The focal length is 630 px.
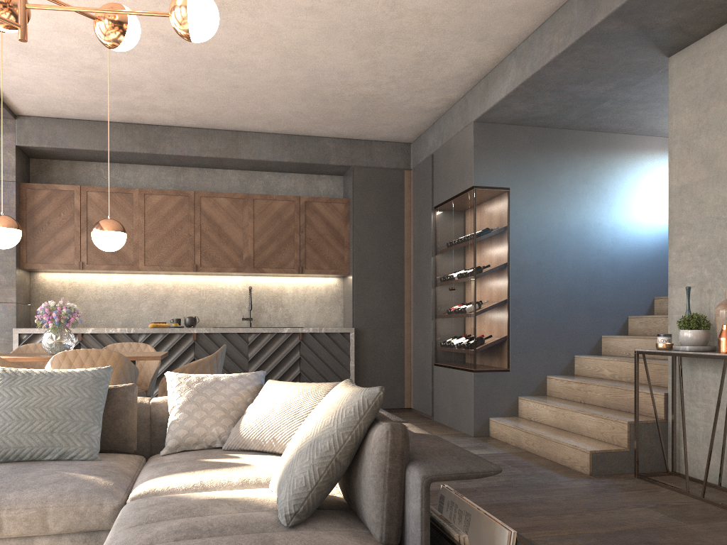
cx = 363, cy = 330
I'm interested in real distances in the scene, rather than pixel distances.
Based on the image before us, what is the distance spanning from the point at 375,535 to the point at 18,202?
5963 millimetres

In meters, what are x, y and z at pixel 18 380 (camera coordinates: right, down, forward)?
(-1.58, 0.23, 2.86)

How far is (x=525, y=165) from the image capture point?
558cm

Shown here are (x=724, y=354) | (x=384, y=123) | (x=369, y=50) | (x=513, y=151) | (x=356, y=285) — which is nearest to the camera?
(x=724, y=354)

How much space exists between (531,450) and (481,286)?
1504 mm

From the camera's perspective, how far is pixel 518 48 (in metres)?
4.65

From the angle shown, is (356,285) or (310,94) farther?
(356,285)

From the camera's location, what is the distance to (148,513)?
2.02 meters

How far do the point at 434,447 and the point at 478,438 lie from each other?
352 centimetres

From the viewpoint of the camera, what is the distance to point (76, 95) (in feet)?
18.6

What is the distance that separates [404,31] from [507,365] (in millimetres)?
2845

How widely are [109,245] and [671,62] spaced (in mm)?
4041

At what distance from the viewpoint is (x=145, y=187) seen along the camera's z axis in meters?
6.91

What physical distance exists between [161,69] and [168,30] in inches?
27.9

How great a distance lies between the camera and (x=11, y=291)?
6167 mm

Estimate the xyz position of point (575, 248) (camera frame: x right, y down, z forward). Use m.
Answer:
(1.93, -0.75, 5.71)

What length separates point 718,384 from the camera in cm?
377

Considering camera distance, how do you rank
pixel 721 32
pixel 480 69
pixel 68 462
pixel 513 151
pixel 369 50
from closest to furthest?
pixel 68 462 → pixel 721 32 → pixel 369 50 → pixel 480 69 → pixel 513 151

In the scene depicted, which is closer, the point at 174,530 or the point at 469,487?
the point at 174,530

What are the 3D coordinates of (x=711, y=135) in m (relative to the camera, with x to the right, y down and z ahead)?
(2.12, -1.18, 3.82)

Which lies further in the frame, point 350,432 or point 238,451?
point 238,451

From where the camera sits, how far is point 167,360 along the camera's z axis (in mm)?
6442

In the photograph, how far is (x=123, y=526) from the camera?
1.96m
